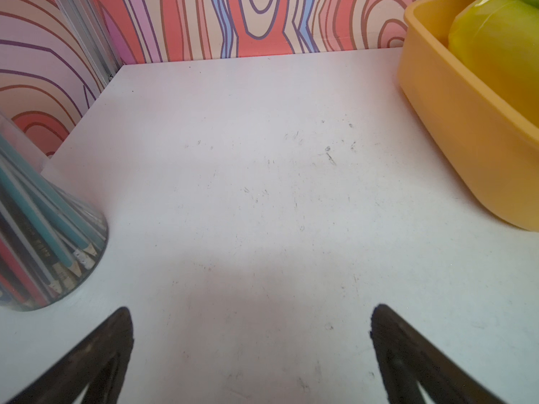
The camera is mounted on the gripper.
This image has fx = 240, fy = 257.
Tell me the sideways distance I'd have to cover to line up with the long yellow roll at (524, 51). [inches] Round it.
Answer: 7 inches right
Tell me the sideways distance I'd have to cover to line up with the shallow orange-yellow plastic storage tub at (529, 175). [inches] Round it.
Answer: 6 inches right
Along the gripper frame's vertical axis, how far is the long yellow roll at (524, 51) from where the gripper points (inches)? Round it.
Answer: 4 inches up
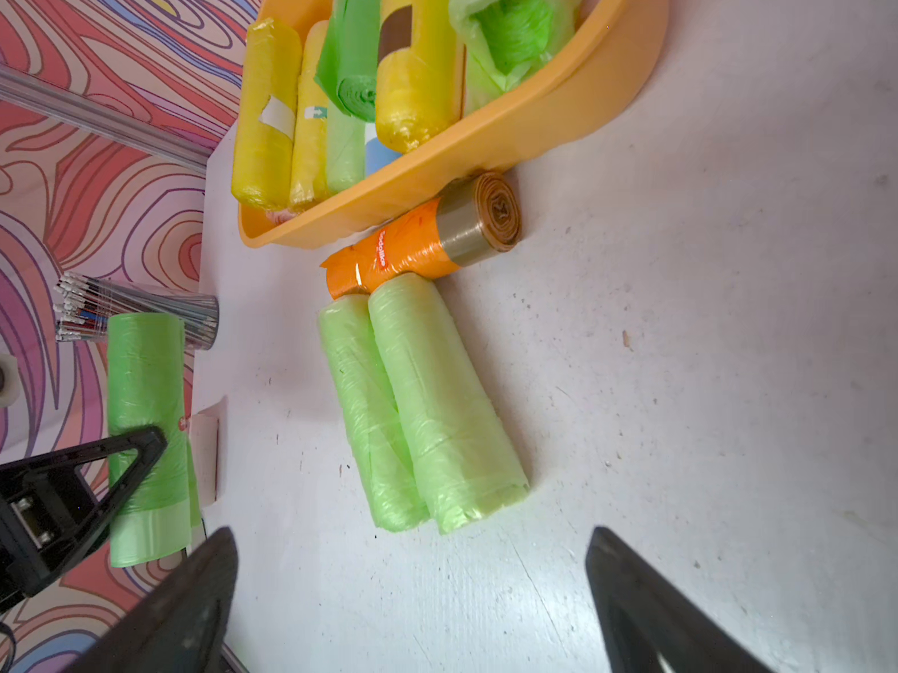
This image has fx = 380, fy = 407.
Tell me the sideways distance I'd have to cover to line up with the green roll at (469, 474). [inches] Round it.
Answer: 1 inch right
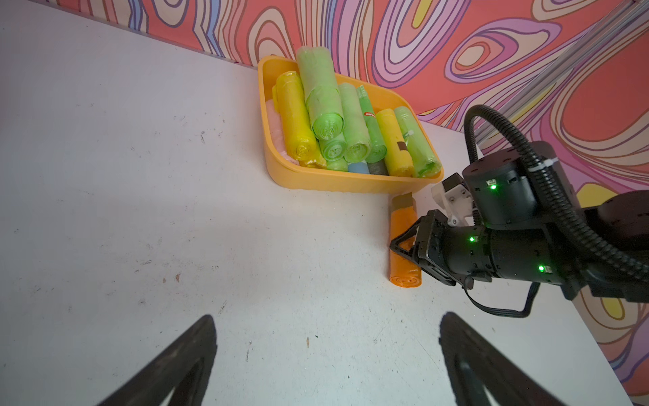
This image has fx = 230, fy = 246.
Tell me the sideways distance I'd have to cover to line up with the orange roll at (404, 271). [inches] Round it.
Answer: 5 inches right
